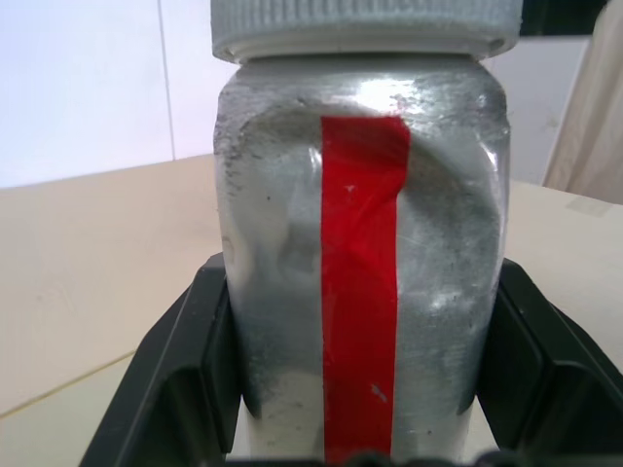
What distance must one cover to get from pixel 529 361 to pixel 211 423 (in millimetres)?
52

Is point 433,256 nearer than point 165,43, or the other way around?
point 433,256

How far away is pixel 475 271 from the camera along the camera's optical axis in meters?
0.06

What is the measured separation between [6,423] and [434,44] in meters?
0.26

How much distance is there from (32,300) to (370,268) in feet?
1.05

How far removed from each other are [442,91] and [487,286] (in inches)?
1.25

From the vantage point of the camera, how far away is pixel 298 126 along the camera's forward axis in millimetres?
56

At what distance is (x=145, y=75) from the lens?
1.983 feet

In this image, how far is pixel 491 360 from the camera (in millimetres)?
70

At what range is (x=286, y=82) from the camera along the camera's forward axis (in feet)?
0.19

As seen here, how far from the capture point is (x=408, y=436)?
2.68 inches

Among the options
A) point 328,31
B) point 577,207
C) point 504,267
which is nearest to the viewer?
point 328,31

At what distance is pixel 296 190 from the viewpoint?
5.7cm

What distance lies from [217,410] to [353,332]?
2.5cm

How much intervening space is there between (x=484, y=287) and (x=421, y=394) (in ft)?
0.07

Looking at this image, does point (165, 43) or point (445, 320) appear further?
point (165, 43)

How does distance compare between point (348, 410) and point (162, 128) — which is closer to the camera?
point (348, 410)

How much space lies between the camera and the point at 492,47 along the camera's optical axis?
5.7cm

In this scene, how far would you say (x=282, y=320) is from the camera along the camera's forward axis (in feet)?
0.20

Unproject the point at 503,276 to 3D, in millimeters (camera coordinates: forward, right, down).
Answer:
(72, 36, 8)

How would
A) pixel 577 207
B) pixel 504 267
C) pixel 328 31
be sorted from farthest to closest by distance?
pixel 577 207 > pixel 504 267 > pixel 328 31

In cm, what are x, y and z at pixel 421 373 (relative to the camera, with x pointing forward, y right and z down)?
(6.4, 1.8, 2.3)

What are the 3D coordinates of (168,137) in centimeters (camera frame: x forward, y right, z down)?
(66.3, -24.8, -16.9)
